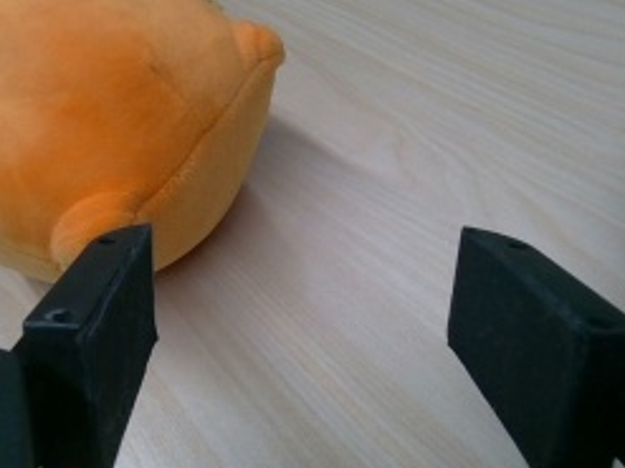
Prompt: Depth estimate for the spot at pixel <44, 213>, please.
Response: ~15.1 centimeters

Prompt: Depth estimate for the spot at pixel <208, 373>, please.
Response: ~18.6 centimeters

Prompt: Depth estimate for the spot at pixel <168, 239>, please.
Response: ~17.6 centimeters

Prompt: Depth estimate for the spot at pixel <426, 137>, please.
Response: ~25.1 centimeters

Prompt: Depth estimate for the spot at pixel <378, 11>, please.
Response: ~32.5 centimeters

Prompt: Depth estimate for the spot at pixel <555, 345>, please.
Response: ~7.5 centimeters

